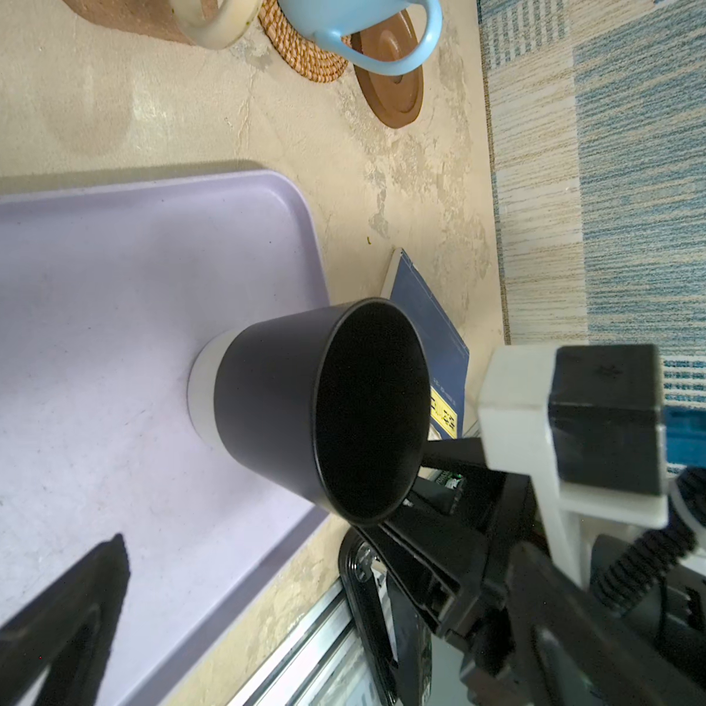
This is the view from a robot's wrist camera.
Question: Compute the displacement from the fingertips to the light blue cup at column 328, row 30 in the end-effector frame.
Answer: 0.5 inches to the right, 5.6 inches up, 10.1 inches forward.

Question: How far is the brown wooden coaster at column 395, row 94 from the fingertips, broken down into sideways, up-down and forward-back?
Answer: 3.0 inches to the right, 4.5 inches up, 13.9 inches forward.

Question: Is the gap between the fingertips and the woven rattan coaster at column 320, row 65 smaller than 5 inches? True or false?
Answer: False.

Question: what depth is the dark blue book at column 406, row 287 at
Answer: Roughly 14.6 inches.

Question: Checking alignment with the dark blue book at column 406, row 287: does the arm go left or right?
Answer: Right.

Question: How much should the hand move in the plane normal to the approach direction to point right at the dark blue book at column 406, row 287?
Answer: 3.5 inches to the right, 1.5 inches down.

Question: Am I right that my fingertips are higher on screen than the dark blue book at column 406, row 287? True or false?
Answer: False.

